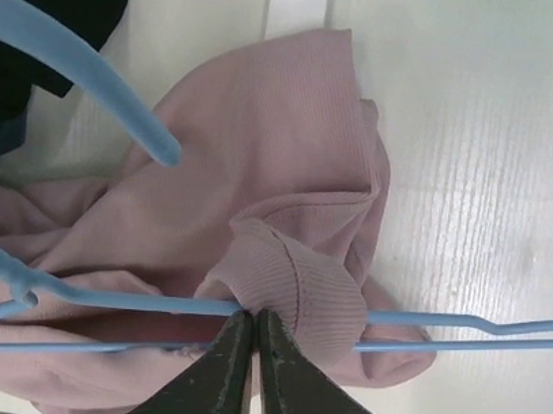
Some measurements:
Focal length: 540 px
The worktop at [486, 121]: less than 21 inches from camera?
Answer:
Yep
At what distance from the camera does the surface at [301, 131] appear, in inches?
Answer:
Roughly 9.7 inches
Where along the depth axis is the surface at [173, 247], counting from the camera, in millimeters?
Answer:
Roughly 261 millimeters
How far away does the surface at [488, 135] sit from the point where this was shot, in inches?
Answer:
Roughly 11.3 inches
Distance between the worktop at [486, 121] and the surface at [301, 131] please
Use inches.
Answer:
Roughly 4.3 inches
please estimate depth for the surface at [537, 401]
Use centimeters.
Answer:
Roughly 29.9 centimeters
